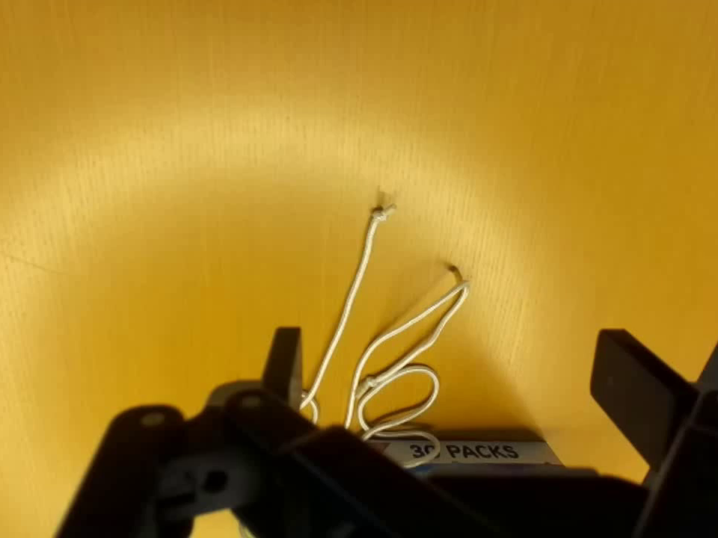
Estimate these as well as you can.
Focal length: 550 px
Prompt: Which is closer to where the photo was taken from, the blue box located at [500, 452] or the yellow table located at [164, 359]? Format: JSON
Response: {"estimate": "yellow table"}

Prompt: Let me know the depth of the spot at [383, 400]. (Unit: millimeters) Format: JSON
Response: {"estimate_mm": 574}

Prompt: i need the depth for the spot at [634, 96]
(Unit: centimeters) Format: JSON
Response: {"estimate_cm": 47.0}

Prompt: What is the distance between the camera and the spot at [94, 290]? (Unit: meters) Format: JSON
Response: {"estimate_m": 0.464}

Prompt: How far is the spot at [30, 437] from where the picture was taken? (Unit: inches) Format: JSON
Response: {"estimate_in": 20.4}

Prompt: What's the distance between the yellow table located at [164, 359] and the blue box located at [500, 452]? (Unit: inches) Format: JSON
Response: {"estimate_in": 14.7}

